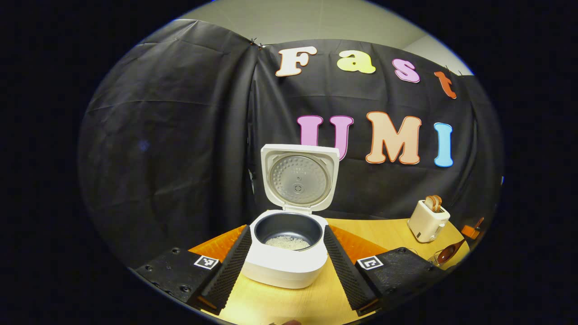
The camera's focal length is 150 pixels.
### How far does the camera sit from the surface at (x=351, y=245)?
The surface at (x=351, y=245) sits about 9.1 cm away.

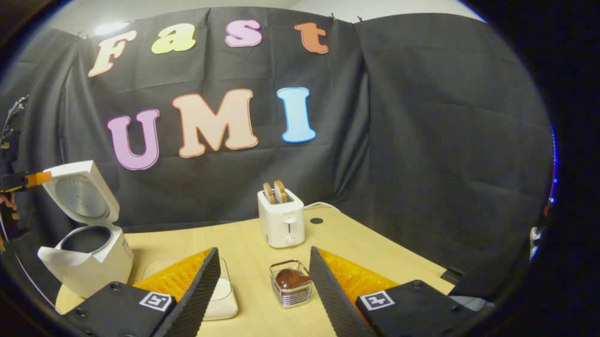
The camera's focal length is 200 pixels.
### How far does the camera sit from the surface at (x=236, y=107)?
The surface at (x=236, y=107) sits about 79.3 cm away.

